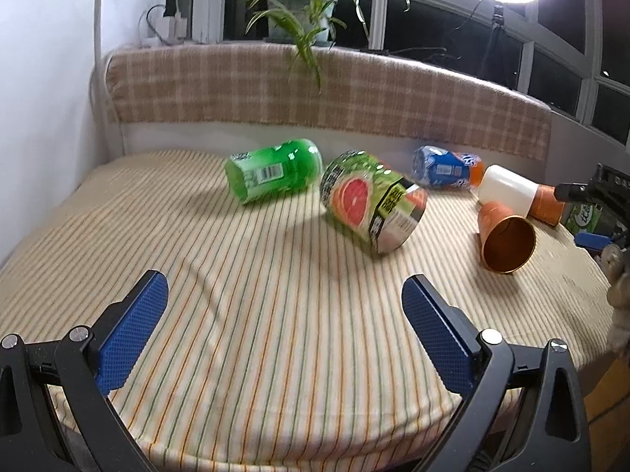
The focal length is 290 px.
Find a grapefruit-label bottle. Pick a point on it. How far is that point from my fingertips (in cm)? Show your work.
Where the fingertips would meet: at (281, 270), depth ~ 13.1 cm
Grapefruit-label bottle: at (374, 201), depth ~ 26.3 cm
Forward = object depth - fingertip depth = 26.3 - 13.1 = 13.2 cm
Right of the fingertips ~ 8.9 cm
Down from the fingertips ~ -3.0 cm
Total distance = sqrt(forward**2 + right**2 + down**2) = sqrt(13.2**2 + 8.9**2 + (-3.0)**2) = 16.2 cm
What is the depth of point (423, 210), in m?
0.284
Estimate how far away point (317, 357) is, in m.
0.183
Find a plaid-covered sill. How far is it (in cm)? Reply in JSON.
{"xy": [328, 92], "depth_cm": 44.1}
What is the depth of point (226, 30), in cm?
107.8
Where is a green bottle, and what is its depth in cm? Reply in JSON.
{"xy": [275, 173], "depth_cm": 35.1}
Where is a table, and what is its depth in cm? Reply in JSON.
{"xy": [235, 318], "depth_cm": 21.3}
